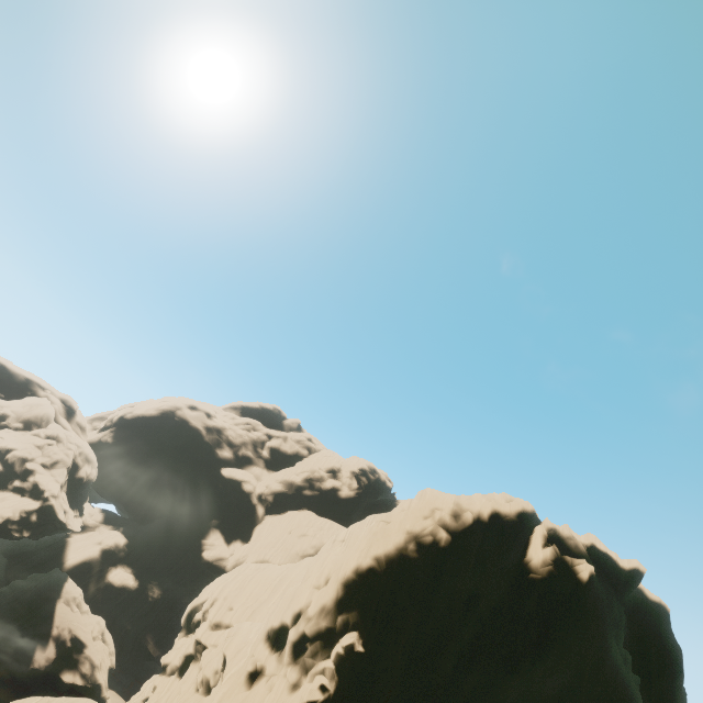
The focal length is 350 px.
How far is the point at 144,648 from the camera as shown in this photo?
222ft

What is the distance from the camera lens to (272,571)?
41.5 m

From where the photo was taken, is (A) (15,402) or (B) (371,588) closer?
(B) (371,588)

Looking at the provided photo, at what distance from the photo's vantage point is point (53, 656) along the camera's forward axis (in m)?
45.5

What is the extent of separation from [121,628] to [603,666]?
8421 centimetres

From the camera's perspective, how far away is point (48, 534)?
175 ft

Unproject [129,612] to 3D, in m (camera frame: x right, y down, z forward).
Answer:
(-44.89, 52.65, 70.94)

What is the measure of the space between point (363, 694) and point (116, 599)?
256 feet

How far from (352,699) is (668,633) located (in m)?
29.7

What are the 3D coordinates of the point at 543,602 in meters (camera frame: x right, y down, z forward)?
(11.39, 14.92, 20.89)

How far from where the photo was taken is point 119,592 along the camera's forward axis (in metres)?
72.5

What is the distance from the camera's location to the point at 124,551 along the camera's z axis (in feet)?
259

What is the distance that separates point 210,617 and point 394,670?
82.1ft

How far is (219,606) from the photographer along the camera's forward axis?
36750mm

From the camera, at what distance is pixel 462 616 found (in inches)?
872

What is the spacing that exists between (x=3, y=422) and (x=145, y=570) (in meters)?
42.9

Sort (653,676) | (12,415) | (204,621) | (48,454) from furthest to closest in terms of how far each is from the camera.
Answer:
(12,415) > (48,454) > (204,621) > (653,676)

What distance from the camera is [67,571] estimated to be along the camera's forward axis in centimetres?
6850

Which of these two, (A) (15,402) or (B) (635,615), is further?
(A) (15,402)

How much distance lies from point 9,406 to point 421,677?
283 ft

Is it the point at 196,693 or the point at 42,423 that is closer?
the point at 196,693

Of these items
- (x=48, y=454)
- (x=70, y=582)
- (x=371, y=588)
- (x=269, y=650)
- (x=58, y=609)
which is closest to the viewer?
(x=371, y=588)

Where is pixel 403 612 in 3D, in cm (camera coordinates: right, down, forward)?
(322, 1611, 2170)
